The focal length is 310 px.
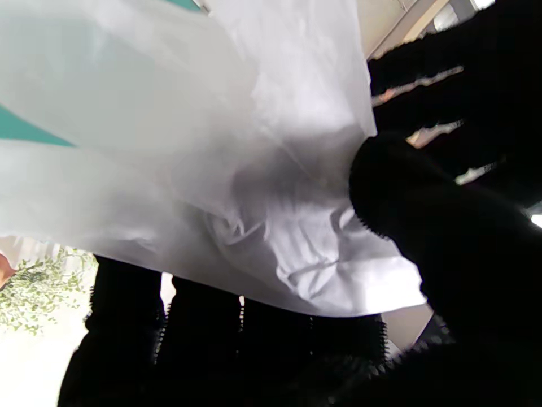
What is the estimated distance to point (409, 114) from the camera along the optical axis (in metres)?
0.148

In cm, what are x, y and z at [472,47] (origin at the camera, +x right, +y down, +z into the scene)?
(9.4, -7.2, 14.1)

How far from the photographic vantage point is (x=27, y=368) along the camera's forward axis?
574 mm

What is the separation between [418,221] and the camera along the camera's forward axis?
0.221 feet

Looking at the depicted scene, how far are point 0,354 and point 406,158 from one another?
2.497ft

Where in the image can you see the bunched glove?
(189, 158)

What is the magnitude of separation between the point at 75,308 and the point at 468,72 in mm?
714

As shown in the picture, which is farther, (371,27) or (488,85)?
(371,27)

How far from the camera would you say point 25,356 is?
1.870ft

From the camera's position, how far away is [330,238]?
0.349ft

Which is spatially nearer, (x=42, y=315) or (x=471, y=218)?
(x=471, y=218)

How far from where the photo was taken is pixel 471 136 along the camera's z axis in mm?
141

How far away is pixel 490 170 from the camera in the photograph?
140mm

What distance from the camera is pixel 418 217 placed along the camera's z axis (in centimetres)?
6.8

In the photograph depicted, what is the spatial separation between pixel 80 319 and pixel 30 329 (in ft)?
0.268

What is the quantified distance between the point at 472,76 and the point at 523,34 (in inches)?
0.90

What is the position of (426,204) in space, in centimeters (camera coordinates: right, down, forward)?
(3.4, 0.0, 6.8)

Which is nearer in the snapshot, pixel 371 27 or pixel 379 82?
pixel 379 82
